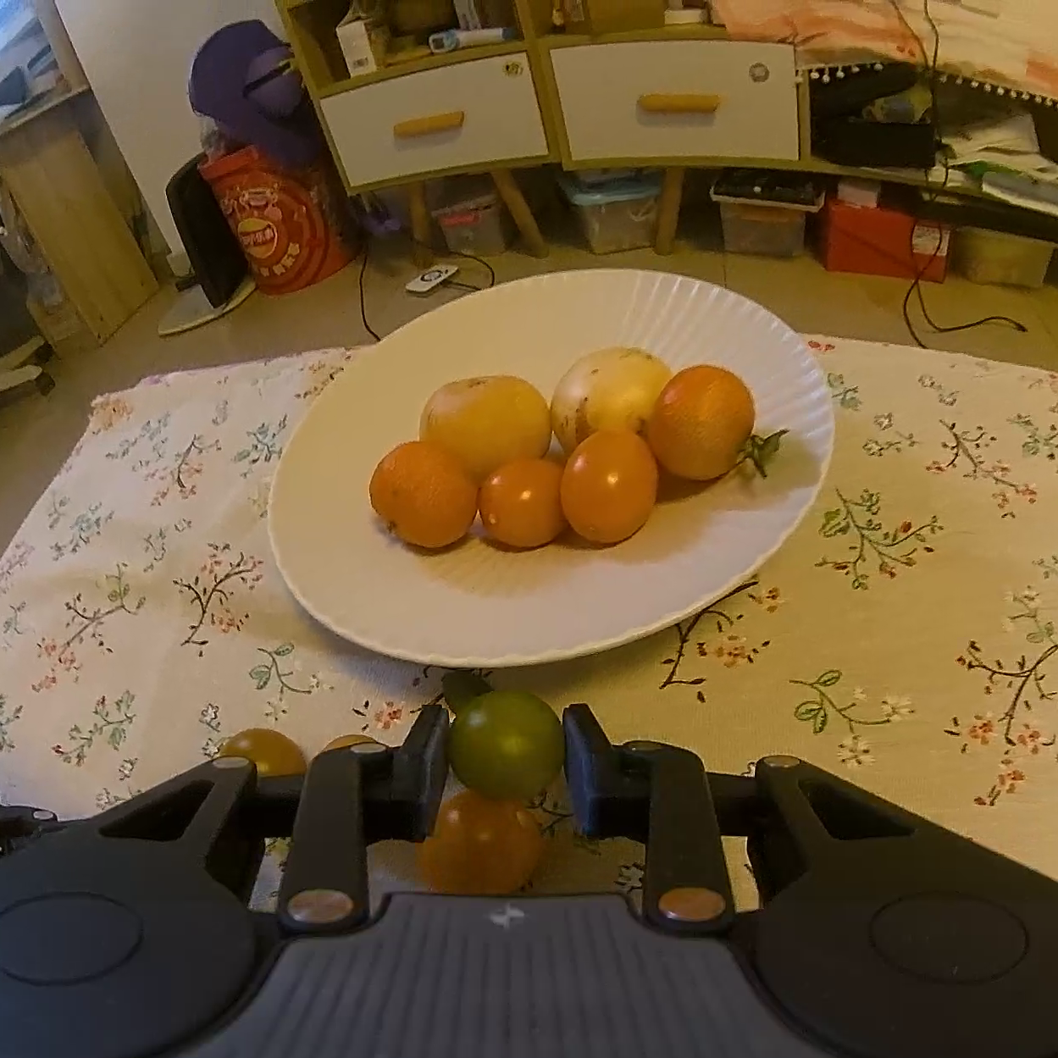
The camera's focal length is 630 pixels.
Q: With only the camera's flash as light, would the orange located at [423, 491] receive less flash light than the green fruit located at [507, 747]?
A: yes
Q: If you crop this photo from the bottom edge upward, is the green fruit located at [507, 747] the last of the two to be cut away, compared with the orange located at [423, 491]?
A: no
